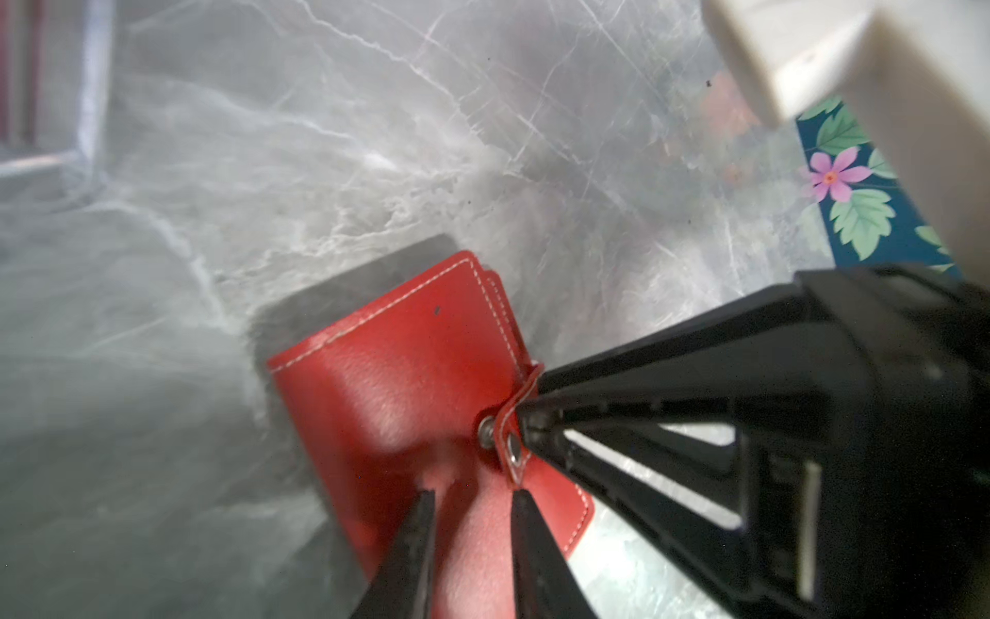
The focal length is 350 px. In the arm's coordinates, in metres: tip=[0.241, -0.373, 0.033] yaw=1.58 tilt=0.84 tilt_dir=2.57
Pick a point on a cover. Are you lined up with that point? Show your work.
Cover: at (408, 375)
Going straight down, the gripper lands at: (448, 497)
Offset right in the image ≈ -0.016 m
Offset up in the image ≈ 0.035 m
Image right, in the arm's axes = (cos(yaw), sin(yaw)) = (cos(1.58), sin(1.58)) = (-0.009, 1.000)
Image up, in the arm's axes = (-sin(yaw), cos(yaw)) = (-1.000, -0.009)
Move = offset right × image right + offset up × image up = -0.016 × (-0.009, 1.000) + 0.035 × (-1.000, -0.009) = (-0.035, -0.016) m
New position = tip + move = (0.241, -0.373) + (-0.035, -0.016) = (0.206, -0.389) m
Length of the move = √((-0.035)² + (-0.016)²) = 0.038 m
Lined up (within 0.02 m)? 0.038 ≥ 0.02, so no
